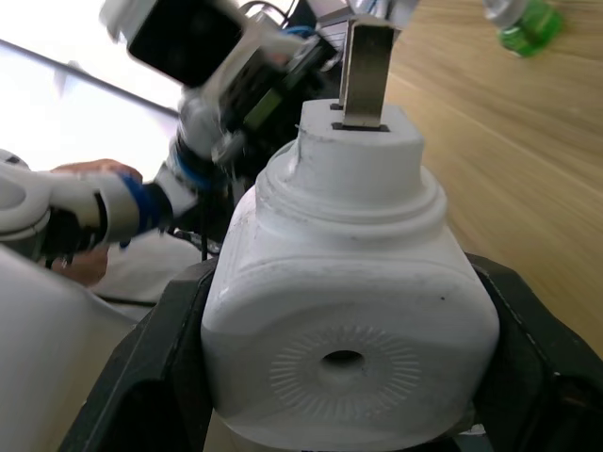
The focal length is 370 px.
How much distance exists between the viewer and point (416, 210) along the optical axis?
66 millimetres

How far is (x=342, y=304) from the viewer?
6.2cm

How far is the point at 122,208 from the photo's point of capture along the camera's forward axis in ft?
1.041

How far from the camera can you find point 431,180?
7.3 centimetres

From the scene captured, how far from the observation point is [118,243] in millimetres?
341

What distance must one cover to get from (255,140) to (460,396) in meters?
0.125

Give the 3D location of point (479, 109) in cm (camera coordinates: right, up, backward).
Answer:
(17.6, 11.6, -36.1)

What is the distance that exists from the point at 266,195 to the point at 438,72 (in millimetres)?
449

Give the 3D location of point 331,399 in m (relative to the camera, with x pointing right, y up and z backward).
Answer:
(0.006, -0.037, -0.078)

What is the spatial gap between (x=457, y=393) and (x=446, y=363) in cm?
1.1

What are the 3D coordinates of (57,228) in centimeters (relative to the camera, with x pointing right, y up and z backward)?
(-19.0, -0.1, -28.2)

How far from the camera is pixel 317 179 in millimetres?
65

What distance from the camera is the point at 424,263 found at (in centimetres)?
6.3

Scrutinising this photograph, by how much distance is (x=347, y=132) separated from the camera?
6.5 centimetres

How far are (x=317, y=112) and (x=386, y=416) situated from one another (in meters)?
0.067

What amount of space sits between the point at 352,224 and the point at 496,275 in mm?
35

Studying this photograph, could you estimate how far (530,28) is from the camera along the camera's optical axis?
302 millimetres

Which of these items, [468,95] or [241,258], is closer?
[241,258]

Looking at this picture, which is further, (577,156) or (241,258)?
(577,156)

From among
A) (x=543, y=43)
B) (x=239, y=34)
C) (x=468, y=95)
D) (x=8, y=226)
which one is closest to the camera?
(x=239, y=34)

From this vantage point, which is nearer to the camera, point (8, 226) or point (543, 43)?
point (8, 226)

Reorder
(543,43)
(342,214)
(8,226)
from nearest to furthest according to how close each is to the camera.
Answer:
(342,214) < (8,226) < (543,43)
